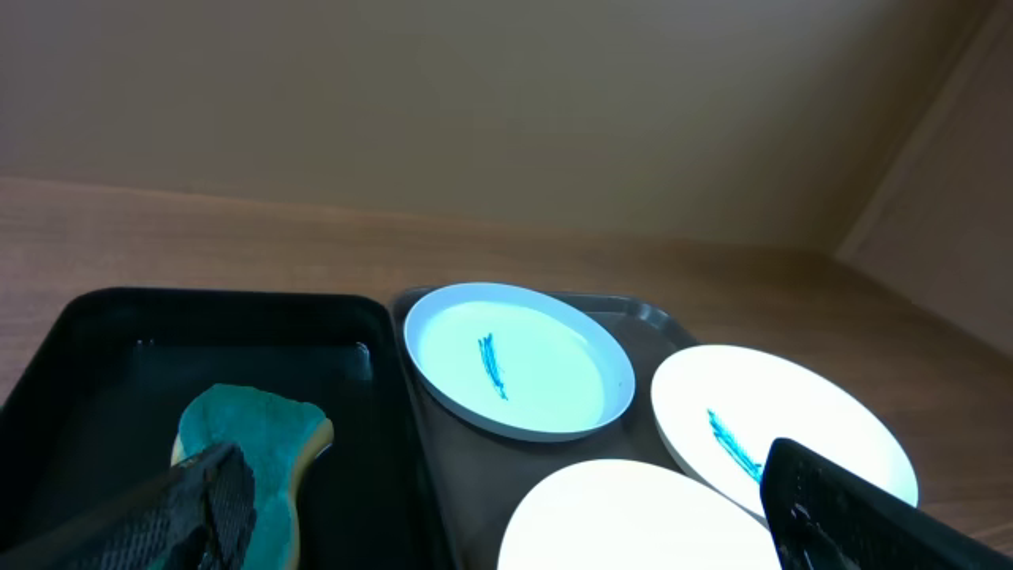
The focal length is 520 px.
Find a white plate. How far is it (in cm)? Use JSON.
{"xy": [550, 388], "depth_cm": 40.0}
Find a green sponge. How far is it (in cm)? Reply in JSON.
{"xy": [279, 428], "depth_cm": 26.9}
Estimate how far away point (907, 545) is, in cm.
6.1
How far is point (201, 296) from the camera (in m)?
0.326
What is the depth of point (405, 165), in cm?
60.3
